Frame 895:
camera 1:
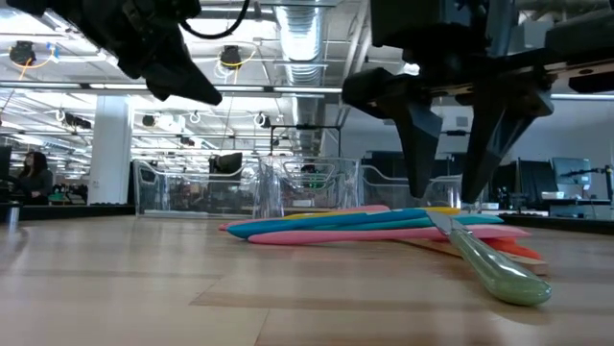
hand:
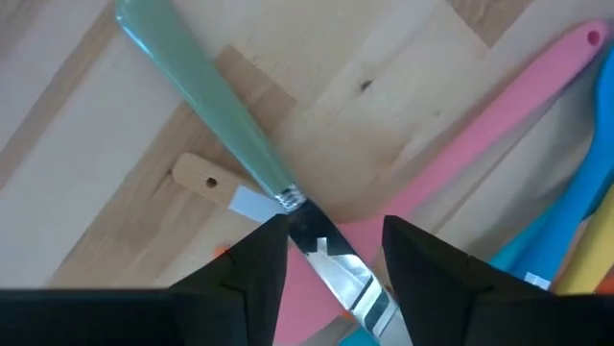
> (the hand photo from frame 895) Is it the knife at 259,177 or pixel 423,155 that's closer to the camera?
Going with the knife at 259,177.
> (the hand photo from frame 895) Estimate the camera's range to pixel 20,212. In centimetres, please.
Somewhere near 13.3 cm.
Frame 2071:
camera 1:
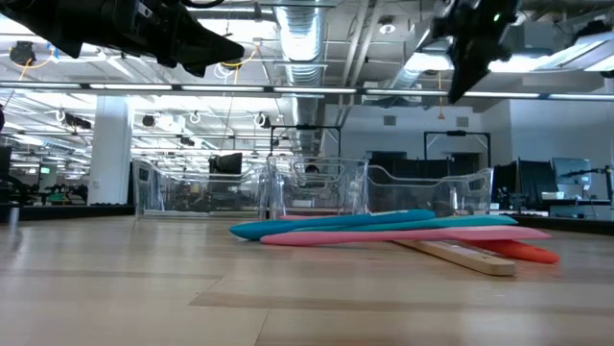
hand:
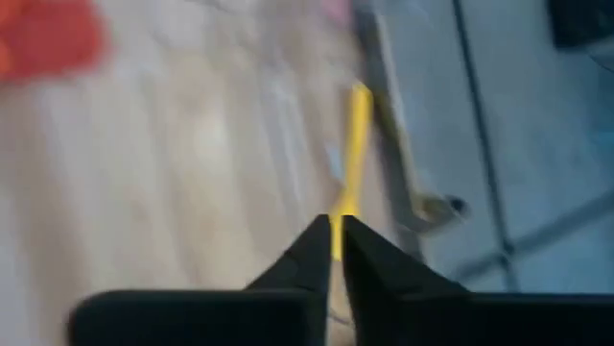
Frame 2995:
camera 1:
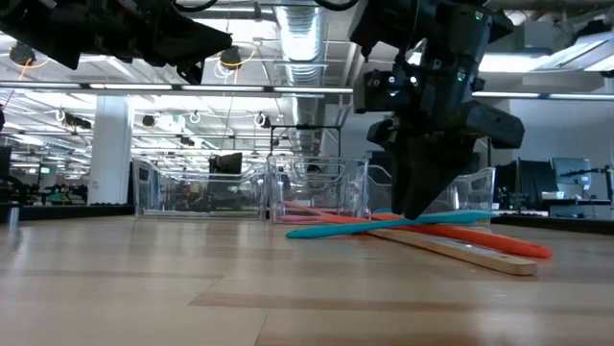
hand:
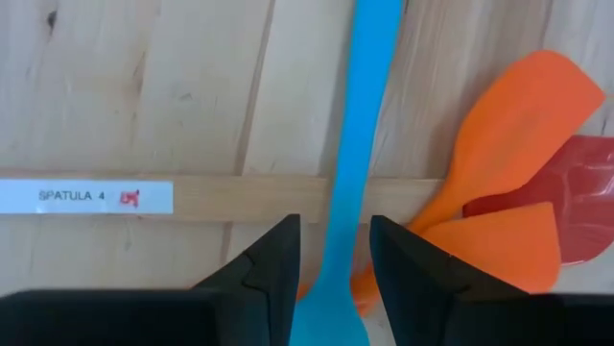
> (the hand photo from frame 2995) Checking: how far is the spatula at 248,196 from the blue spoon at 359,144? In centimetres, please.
That's roughly 4.9 cm.
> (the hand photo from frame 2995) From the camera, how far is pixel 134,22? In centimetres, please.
I'd say 11.6 cm.
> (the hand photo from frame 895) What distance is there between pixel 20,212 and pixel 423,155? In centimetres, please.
Straight line: 18.1 cm.
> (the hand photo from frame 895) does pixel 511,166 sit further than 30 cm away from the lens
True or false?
False.
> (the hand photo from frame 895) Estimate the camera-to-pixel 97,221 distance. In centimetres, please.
Its depth is about 13.8 cm.
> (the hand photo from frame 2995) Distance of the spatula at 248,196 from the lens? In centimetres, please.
12.4 cm or so.
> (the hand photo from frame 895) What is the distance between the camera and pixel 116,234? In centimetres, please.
14.0 cm, roughly.
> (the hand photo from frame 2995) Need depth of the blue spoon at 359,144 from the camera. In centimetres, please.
I'd say 12.6 cm.
